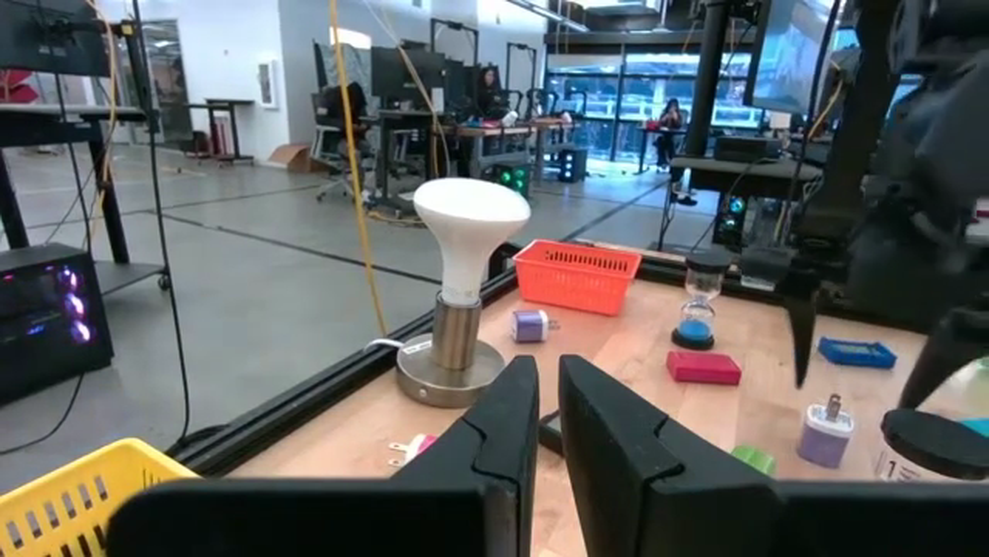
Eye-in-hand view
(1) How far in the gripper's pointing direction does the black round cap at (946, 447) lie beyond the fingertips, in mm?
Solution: ~99 millimetres
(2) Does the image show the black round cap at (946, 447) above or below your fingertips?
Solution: below
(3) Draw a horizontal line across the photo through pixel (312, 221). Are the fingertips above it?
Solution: no
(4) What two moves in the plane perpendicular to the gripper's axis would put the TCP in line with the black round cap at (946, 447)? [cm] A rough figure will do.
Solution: right by 20 centimetres, down by 10 centimetres
